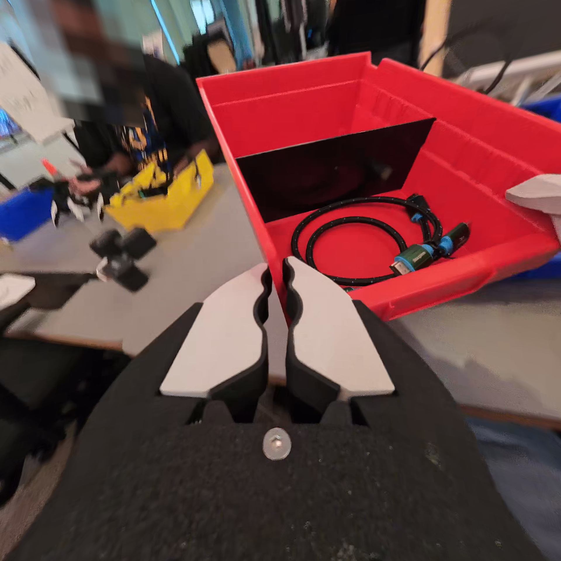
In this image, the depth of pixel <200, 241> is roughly 22.1 in.
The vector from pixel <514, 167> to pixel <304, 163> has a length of 6.3 in.
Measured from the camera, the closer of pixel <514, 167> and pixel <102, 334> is pixel <514, 167>.
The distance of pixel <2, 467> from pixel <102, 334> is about 18.1 in.
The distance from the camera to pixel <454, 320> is 11.3 in.
